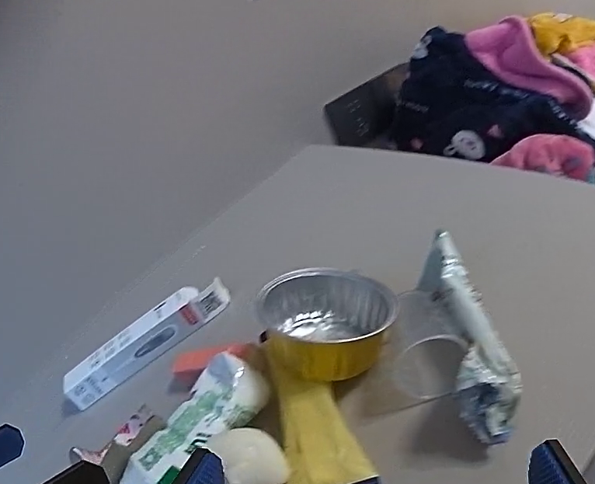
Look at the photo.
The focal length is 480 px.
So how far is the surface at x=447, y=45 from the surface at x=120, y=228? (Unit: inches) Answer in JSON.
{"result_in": 18.4}
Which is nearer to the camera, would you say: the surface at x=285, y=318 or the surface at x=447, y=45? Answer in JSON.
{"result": "surface at x=285, y=318"}
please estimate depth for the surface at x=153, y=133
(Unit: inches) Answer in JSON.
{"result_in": 20.8}
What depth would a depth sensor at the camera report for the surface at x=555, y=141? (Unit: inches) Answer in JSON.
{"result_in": 18.2}
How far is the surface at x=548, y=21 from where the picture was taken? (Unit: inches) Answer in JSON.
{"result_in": 29.6}
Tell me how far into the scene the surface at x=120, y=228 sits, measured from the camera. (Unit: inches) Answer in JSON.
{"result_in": 20.9}
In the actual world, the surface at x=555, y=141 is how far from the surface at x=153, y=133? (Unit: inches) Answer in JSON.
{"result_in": 17.6}
